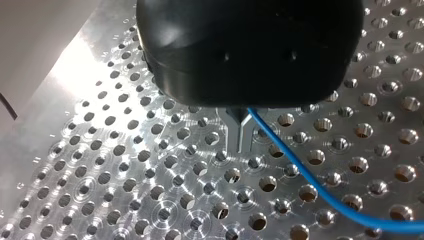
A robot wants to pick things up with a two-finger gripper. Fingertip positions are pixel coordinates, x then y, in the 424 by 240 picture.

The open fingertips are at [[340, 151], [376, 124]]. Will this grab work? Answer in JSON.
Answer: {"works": false, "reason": "misses"}

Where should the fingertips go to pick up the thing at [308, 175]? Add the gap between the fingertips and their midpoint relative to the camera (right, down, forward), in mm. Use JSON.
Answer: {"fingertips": [[245, 133], [307, 163]], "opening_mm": 38, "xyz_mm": [31, 9, 160]}

